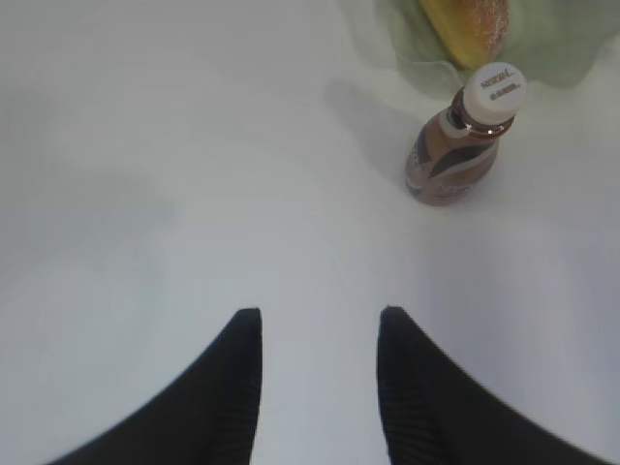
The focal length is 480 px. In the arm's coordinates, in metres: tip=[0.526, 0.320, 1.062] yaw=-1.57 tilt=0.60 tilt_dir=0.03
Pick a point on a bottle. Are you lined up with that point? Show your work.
Bottle: at (452, 155)
Where the gripper would land if lowered vertically: (321, 333)
Error right in the picture ≈ 0.087 m
Error up in the picture ≈ 0.118 m
Picture right, in the arm's axes = (cos(yaw), sin(yaw)) = (cos(-1.57), sin(-1.57)) = (0.001, -1.000)
Picture up, in the arm's axes = (-sin(yaw), cos(yaw)) = (1.000, 0.001)
Move = error right · picture right + error up · picture up = 0.087 · (0.001, -1.000) + 0.118 · (1.000, 0.001) = (0.118, -0.087) m
Target = tip + move = (0.526, 0.320) + (0.118, -0.087) = (0.644, 0.233) m
Distance to move = √(0.118² + (-0.087)²) = 0.147 m
Lined up (within 0.02 m)? 0.147 ≥ 0.02, so no
